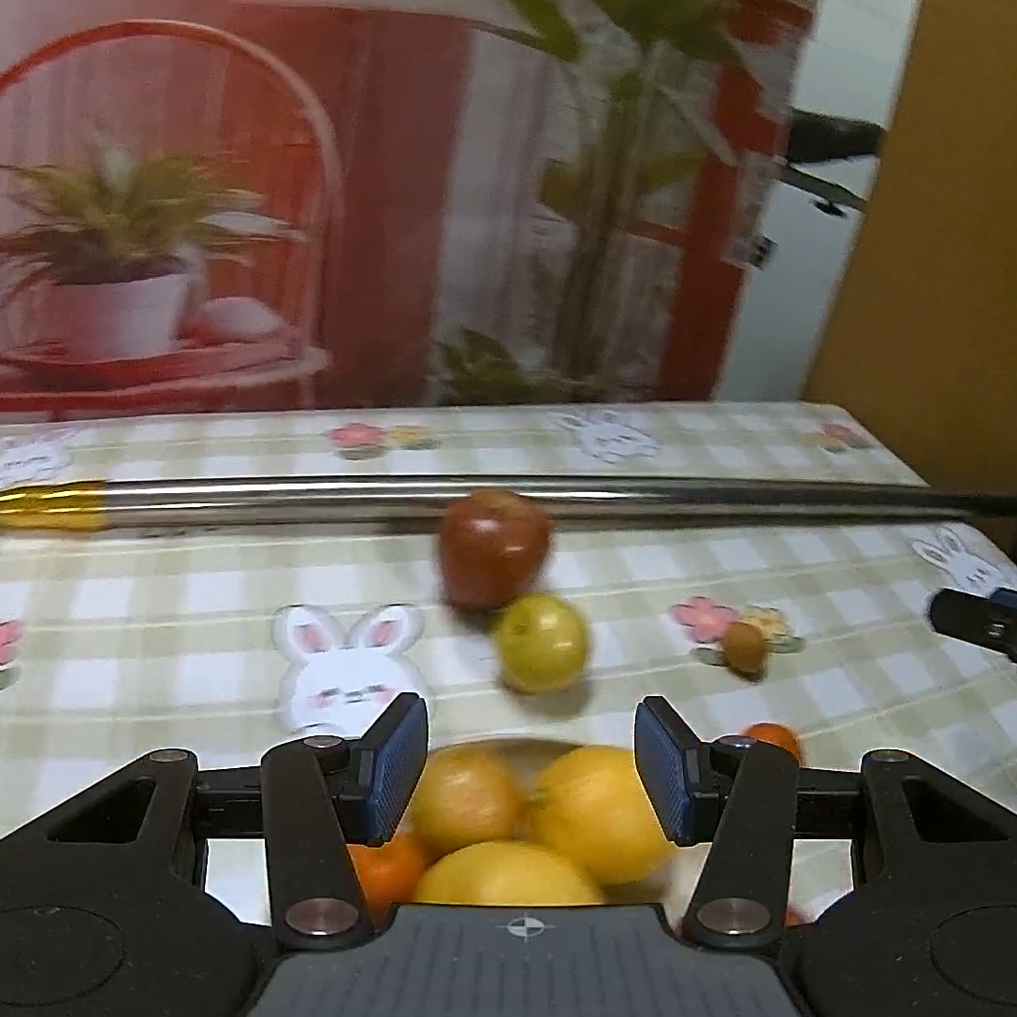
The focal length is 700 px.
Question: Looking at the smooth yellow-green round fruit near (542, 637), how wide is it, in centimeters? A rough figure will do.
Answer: Maybe 4 centimeters.

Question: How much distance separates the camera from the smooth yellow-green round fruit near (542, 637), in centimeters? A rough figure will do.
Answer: Estimated at 32 centimeters.

